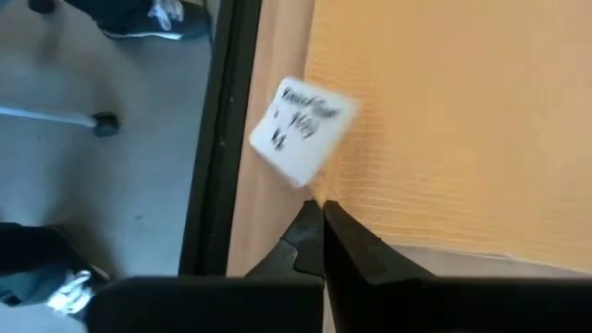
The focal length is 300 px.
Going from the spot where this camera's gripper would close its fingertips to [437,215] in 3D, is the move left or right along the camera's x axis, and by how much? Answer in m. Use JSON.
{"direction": "right", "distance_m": 0.056}

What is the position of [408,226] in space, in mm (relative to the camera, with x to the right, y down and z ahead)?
(52, 27, 136)

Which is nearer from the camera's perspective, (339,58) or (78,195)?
(339,58)

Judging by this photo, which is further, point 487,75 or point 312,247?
point 487,75

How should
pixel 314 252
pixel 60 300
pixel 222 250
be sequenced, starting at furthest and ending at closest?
pixel 60 300, pixel 222 250, pixel 314 252

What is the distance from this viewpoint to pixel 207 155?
0.434ft

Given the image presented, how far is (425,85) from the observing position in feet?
0.49

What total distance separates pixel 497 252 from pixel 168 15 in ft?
2.49

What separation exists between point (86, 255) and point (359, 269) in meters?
0.78

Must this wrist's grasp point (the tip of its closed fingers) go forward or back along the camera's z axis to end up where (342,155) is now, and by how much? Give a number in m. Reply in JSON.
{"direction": "forward", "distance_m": 0.028}

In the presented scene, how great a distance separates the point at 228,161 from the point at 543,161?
0.16 m

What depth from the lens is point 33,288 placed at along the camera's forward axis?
58.0 cm

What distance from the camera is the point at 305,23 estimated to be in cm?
14.7

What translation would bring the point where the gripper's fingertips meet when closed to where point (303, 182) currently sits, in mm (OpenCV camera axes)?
(-7, -12, 14)

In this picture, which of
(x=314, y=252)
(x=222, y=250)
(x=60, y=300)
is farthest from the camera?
(x=60, y=300)

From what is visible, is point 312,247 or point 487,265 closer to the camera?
point 312,247

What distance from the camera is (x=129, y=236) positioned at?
2.200 feet

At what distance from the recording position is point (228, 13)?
0.14 metres

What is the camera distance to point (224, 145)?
0.442 feet

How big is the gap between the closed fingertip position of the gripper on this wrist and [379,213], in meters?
0.04

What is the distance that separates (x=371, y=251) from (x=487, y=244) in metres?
0.10

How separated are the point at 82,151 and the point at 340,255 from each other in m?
0.79

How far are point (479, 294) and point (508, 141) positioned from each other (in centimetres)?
14.8

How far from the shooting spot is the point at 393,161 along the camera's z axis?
140 mm

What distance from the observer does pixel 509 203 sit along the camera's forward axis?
0.476 ft

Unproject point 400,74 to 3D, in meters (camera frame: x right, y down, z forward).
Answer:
(0.053, -0.046, 0.149)

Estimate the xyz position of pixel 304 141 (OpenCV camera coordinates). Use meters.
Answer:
(0.004, -0.010, 0.126)
